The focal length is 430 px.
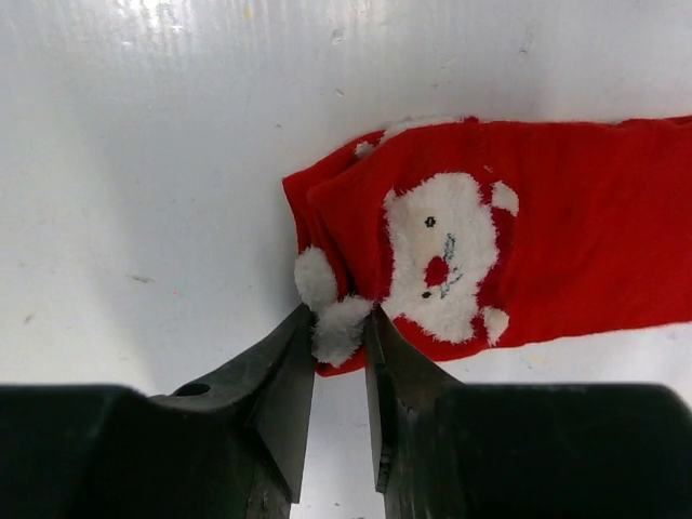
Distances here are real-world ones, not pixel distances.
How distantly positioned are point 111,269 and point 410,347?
0.330ft

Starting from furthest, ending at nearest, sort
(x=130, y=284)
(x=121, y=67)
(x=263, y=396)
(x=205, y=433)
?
(x=130, y=284)
(x=121, y=67)
(x=263, y=396)
(x=205, y=433)

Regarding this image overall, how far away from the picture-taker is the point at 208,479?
0.057 metres

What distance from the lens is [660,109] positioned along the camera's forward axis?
135 millimetres

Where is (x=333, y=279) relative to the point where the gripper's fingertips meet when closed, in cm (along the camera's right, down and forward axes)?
(-0.1, -1.2, -1.7)

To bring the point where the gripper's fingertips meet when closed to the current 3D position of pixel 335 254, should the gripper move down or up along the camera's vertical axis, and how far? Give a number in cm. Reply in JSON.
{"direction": "up", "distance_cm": 1.9}

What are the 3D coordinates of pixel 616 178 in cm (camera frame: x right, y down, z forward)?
(8.3, -2.5, 13.4)

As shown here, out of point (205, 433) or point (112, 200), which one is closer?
point (205, 433)

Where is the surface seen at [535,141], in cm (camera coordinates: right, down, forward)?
(5.4, -3.5, 12.7)

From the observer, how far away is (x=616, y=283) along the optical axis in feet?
0.498

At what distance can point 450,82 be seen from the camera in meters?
0.124

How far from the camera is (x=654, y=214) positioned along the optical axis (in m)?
0.142

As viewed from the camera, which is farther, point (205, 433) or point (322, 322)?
point (322, 322)

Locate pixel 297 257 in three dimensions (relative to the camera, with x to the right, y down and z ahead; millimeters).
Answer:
(-18, 0, 134)

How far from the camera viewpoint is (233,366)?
9.0cm

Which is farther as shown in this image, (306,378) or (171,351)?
(171,351)

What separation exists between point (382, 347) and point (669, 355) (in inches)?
6.17

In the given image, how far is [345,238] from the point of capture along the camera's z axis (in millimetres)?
127

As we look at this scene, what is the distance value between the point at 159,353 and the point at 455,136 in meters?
0.125

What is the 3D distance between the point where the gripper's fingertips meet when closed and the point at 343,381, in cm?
3.6

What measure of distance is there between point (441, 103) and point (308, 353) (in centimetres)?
8.7

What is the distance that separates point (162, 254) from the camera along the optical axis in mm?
137

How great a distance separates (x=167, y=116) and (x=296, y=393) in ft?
0.279

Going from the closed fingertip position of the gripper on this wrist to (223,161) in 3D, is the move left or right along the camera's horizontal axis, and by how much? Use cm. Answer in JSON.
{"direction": "left", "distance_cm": 3.4}

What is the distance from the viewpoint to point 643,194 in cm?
13.8

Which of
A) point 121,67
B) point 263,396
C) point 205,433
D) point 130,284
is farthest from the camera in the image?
point 130,284

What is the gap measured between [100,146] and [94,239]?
0.030 meters
